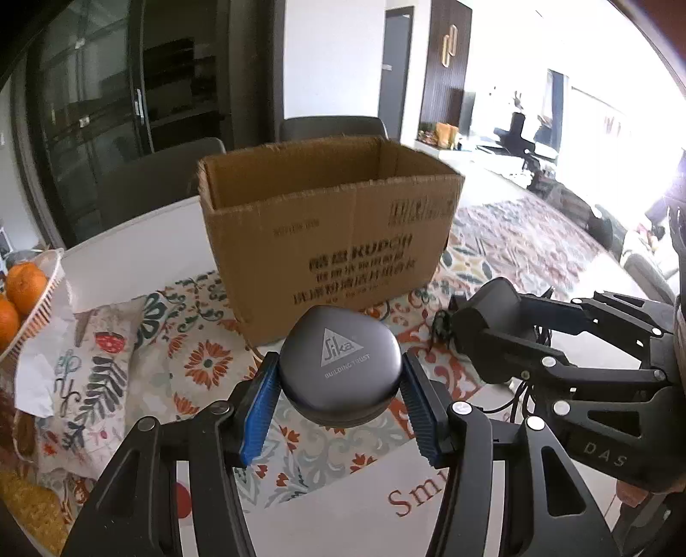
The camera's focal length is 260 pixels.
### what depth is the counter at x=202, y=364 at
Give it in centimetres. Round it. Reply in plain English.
The depth of the counter at x=202, y=364 is 23 centimeters.

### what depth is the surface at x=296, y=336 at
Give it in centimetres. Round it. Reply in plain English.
The depth of the surface at x=296, y=336 is 11 centimeters.

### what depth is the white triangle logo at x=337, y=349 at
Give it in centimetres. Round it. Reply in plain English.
The depth of the white triangle logo at x=337, y=349 is 10 centimeters.

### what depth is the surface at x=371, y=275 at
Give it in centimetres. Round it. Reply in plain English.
The depth of the surface at x=371, y=275 is 25 centimeters.

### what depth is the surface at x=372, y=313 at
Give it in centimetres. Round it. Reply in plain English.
The depth of the surface at x=372, y=313 is 29 centimeters.

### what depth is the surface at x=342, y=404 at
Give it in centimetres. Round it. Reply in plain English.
The depth of the surface at x=342, y=404 is 9 centimeters.

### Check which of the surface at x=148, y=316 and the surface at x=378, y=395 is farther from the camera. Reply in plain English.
Depth comparison of the surface at x=148, y=316 and the surface at x=378, y=395: the farther is the surface at x=148, y=316.

